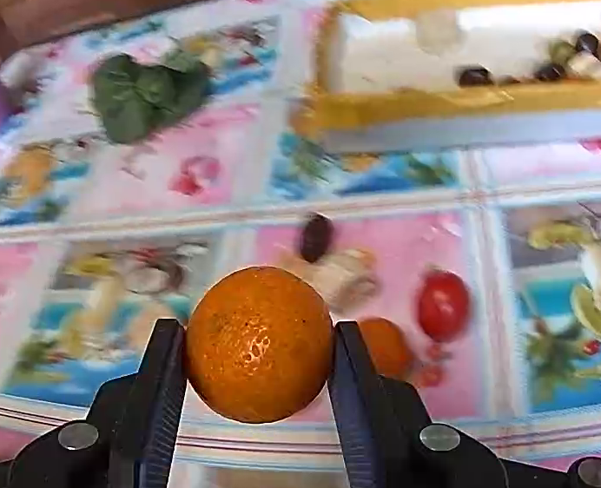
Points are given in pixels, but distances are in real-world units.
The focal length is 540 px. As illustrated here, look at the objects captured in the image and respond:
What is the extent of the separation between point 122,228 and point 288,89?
18.4 cm

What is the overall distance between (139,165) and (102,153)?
0.182ft

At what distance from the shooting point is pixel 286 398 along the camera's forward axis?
11.1 cm

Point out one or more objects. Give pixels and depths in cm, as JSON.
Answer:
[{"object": "orange", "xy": [258, 344], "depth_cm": 11.1}, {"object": "yellow-rimmed box", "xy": [512, 101], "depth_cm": 29.6}]

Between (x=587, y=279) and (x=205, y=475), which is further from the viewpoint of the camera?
(x=587, y=279)

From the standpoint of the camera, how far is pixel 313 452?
225 mm

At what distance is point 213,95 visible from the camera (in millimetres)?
462

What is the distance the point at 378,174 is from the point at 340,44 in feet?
0.535

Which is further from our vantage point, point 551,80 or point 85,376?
point 551,80

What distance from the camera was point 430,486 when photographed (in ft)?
0.250

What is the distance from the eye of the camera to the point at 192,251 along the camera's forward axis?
329 millimetres

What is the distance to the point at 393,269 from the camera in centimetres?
28.6

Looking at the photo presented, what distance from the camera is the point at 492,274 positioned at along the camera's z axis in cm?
26.8

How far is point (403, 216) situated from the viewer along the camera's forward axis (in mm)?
310

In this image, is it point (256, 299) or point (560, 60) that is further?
point (560, 60)

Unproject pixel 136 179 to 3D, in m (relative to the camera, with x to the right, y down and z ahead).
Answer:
(-0.127, -0.049, 0.399)

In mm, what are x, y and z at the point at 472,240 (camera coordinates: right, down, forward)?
(95, -1, 286)

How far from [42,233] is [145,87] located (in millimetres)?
156
